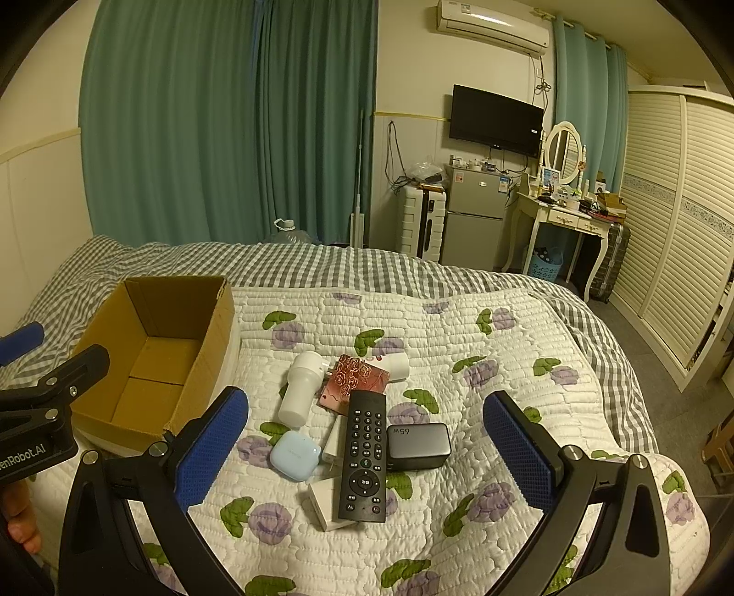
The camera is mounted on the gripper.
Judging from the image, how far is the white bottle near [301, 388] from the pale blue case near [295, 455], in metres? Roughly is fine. Approximately 0.08 m.
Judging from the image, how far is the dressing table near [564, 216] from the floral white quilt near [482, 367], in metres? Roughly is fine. Approximately 1.75 m.
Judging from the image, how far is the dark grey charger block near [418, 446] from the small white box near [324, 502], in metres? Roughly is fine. Approximately 0.11 m.
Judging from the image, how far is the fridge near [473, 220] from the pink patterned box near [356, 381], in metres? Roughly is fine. Approximately 1.65 m.
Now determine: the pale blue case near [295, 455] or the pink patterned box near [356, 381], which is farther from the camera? The pink patterned box is deeper.
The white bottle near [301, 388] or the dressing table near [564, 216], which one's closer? The nearer one is the white bottle.
